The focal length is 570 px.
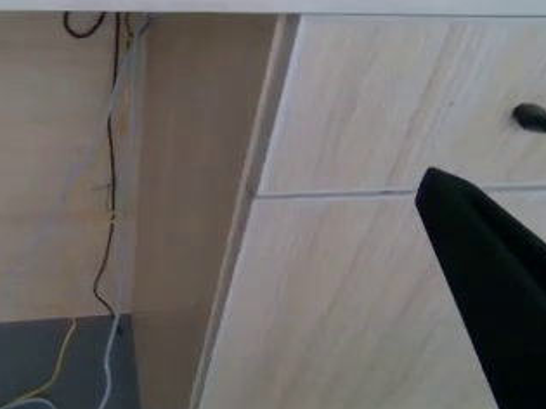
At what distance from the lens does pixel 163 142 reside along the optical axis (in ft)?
2.295

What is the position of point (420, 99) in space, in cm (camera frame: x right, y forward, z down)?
(9.1, 38.9, -6.7)

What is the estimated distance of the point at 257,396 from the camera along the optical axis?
0.622 metres

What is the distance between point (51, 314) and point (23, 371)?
13.9 centimetres

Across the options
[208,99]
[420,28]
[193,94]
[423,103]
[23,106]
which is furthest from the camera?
[23,106]

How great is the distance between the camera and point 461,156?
17.21 inches

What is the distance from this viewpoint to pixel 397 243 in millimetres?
489

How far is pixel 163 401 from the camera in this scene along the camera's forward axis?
804mm

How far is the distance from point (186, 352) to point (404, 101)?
371mm

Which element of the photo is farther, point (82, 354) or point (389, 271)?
point (82, 354)

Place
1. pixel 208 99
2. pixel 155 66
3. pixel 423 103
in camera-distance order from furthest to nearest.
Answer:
pixel 155 66 > pixel 208 99 > pixel 423 103

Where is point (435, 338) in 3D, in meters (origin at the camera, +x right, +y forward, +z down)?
(0.159, 0.618, 0.135)

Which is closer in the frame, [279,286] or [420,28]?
[420,28]

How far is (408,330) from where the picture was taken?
593 mm

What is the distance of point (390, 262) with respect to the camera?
50.6 centimetres

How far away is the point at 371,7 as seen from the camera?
0.332 m

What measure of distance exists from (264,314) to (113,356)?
0.773m

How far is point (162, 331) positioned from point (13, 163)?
399mm

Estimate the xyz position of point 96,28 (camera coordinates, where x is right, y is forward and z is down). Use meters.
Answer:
(-0.254, 0.804, -0.256)

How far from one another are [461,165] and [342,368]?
27.2 cm

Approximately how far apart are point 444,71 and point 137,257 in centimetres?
77.2

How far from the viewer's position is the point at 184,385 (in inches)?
25.29

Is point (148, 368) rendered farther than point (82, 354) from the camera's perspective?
No
